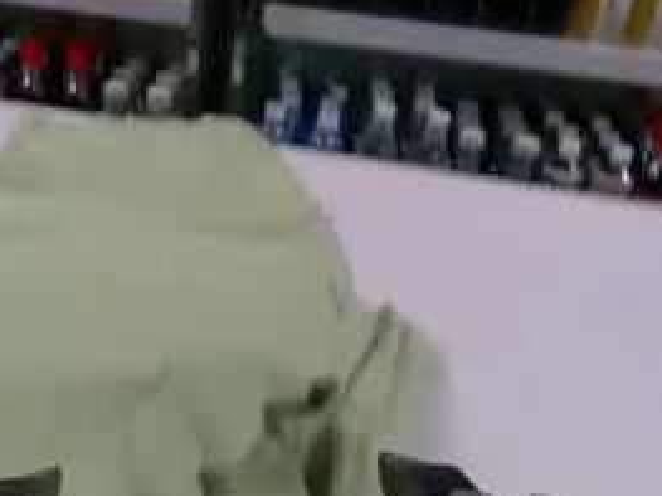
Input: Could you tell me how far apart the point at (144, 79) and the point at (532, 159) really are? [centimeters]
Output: 62.9 cm
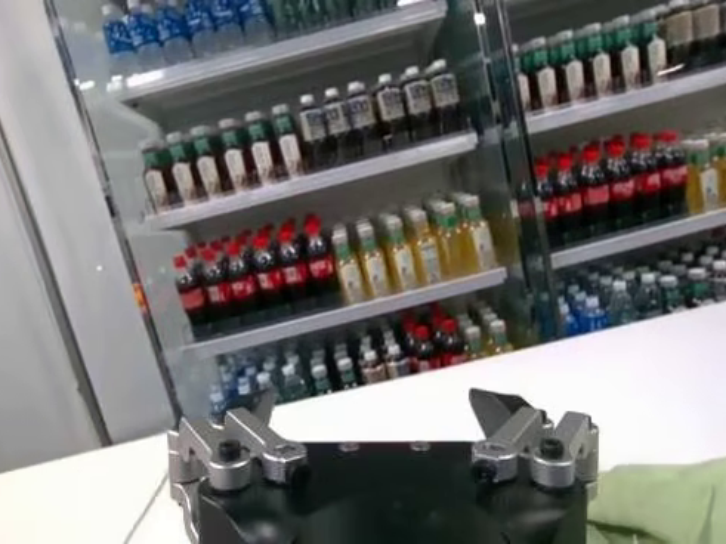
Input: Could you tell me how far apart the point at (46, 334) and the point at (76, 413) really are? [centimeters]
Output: 35.3 cm
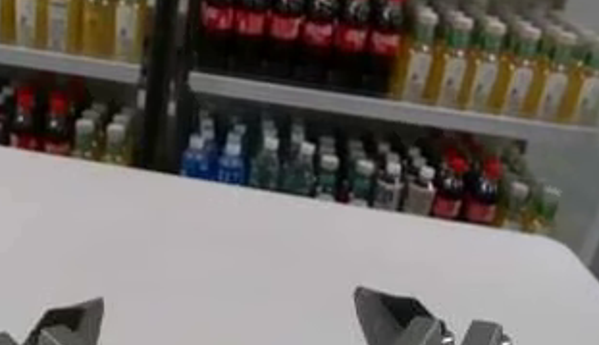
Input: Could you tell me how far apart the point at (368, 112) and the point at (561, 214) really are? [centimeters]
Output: 53.3 cm
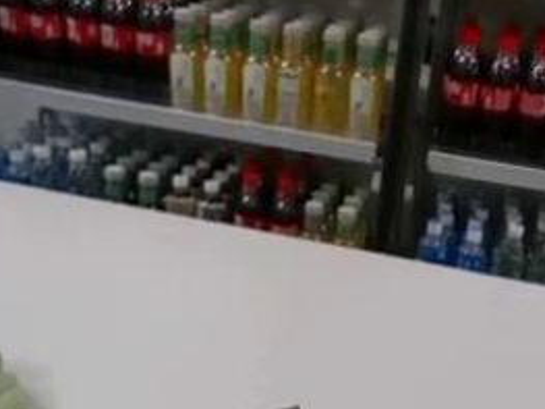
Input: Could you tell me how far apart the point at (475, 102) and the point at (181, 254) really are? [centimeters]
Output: 85.0 cm
